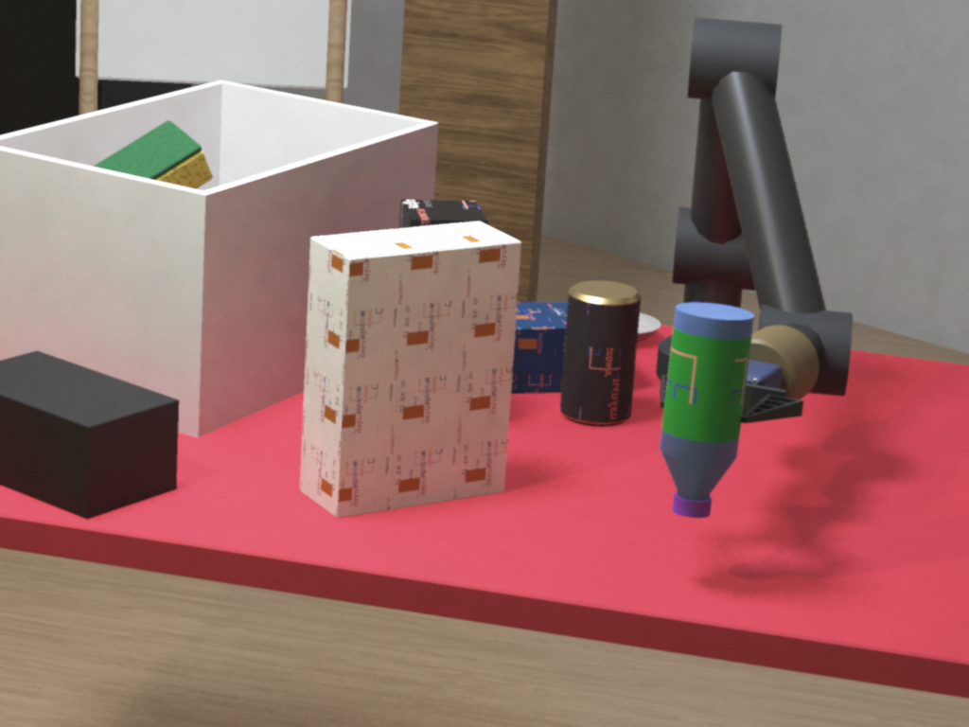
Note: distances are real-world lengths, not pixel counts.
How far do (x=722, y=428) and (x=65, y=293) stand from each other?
66.1 cm

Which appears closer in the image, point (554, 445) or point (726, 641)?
point (726, 641)

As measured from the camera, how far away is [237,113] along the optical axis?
2685mm

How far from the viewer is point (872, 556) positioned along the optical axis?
2161mm

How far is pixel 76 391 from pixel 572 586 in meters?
0.449

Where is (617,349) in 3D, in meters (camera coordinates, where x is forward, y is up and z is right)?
(2.399, 0.012, 0.120)

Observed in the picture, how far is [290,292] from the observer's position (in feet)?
7.905

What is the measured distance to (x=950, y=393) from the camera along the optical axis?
2.581m

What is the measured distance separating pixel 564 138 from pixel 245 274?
10.489 feet

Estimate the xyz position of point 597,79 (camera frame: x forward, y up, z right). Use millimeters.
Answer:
(5404, 577, 230)

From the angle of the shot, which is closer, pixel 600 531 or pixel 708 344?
pixel 708 344

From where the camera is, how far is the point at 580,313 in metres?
2.394

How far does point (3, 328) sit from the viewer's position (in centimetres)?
241.5

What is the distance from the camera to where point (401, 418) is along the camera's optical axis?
2170 millimetres

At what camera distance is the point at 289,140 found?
266.0 cm

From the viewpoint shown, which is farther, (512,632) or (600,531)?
(512,632)

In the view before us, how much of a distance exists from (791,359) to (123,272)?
593 millimetres
